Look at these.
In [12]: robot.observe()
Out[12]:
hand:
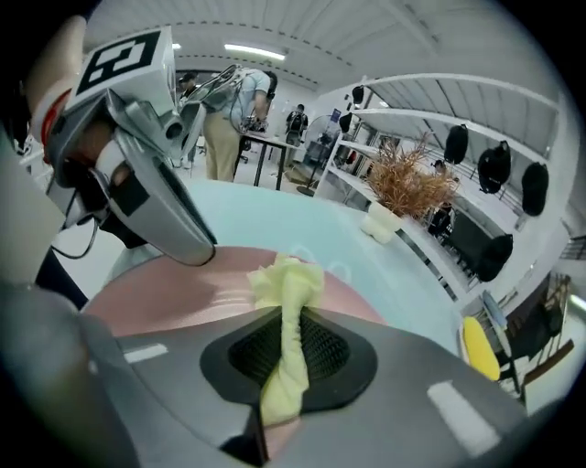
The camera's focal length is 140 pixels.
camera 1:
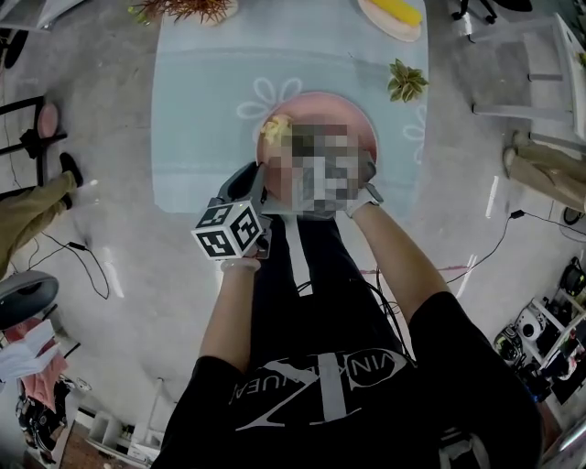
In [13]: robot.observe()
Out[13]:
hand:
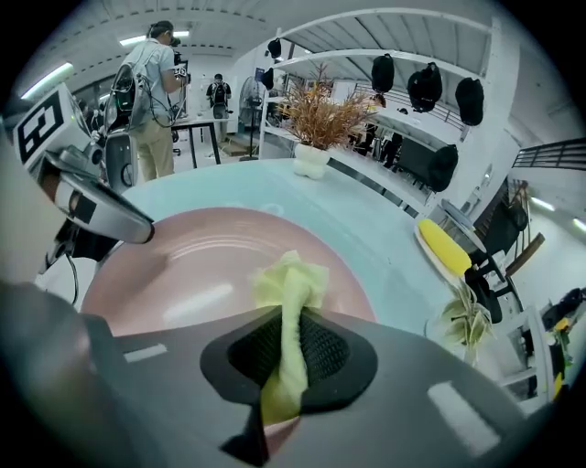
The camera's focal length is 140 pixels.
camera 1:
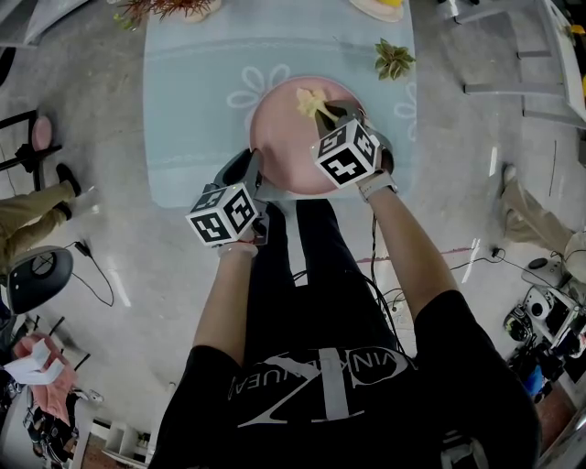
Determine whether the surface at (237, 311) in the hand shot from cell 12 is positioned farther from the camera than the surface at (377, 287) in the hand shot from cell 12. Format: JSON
{"result": false}
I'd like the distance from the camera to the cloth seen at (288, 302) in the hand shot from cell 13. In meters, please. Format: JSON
{"result_m": 0.10}
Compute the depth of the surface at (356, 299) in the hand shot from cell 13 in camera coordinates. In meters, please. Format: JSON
{"result_m": 0.11}
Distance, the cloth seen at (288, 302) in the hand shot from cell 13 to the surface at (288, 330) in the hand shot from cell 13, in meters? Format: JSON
{"result_m": 0.02}
